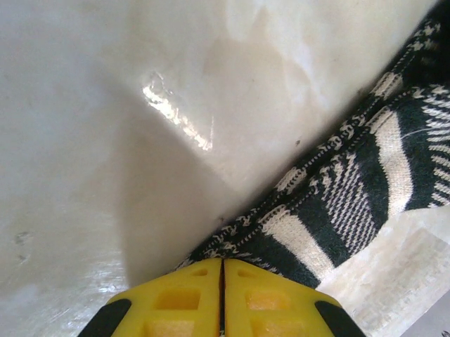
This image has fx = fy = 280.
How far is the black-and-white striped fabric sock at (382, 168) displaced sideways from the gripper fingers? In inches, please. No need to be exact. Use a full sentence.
Laterally, the black-and-white striped fabric sock at (382, 168) lies away from the gripper tips by 2 in right.
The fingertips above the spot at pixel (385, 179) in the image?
No.
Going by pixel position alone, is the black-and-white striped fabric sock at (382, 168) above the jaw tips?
Yes.
